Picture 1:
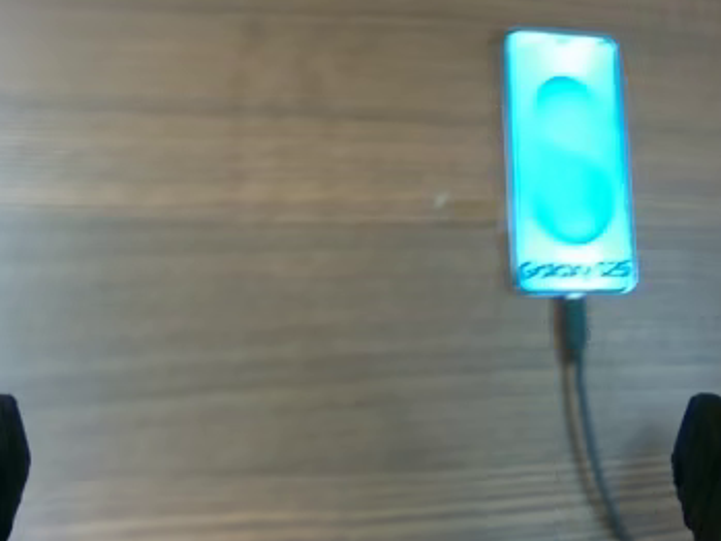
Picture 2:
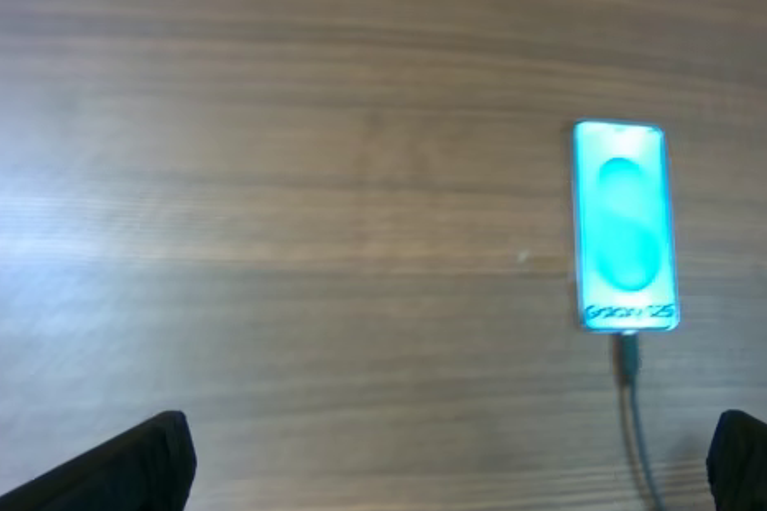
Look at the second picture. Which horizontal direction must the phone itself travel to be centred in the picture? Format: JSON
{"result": "left"}
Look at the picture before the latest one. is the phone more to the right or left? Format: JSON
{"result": "right"}
